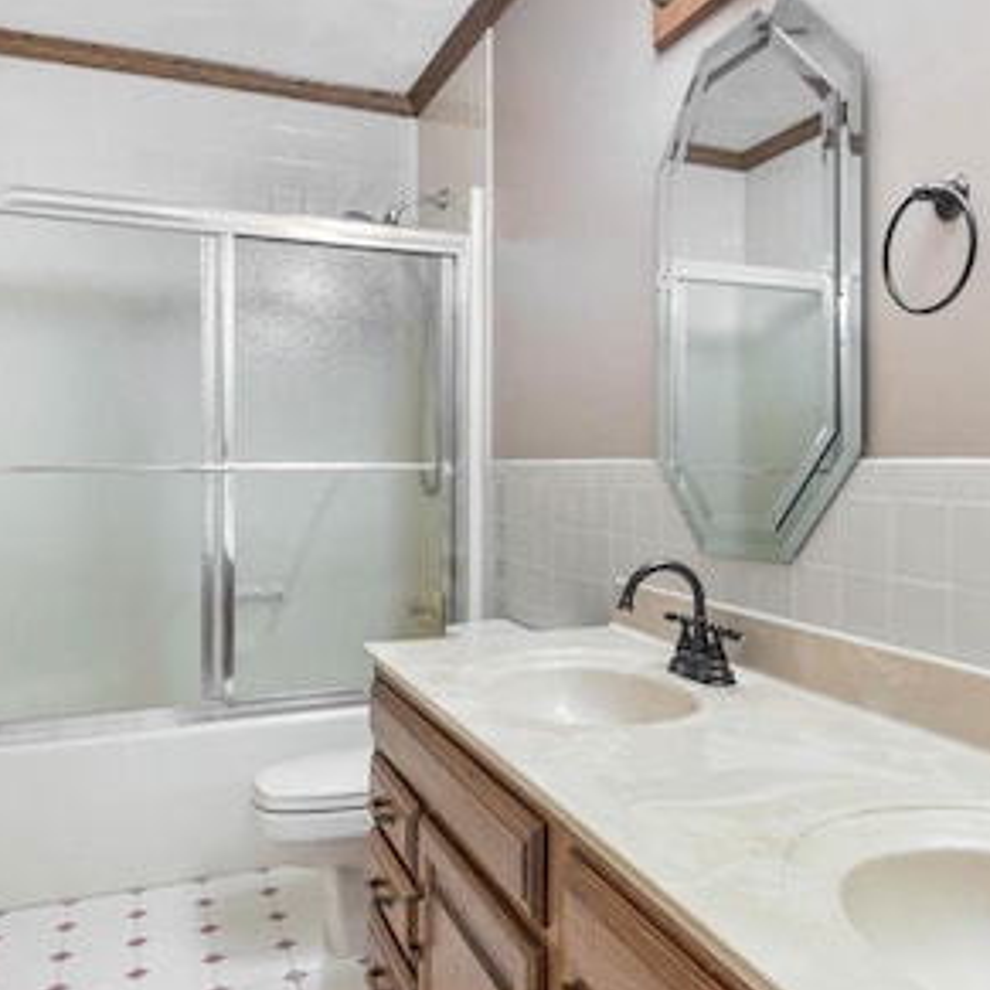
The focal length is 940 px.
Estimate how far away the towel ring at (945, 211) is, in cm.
120.4
